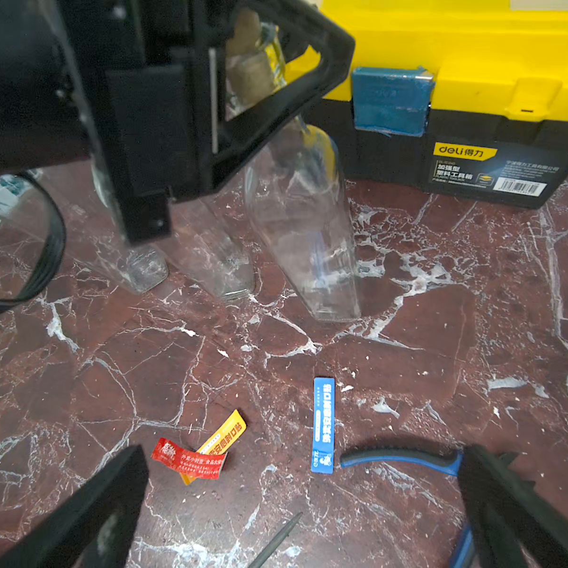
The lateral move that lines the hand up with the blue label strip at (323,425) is 21 millimeters to the right.
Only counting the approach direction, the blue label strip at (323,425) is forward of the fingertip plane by 160 millimeters.
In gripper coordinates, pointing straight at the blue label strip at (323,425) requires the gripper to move down.
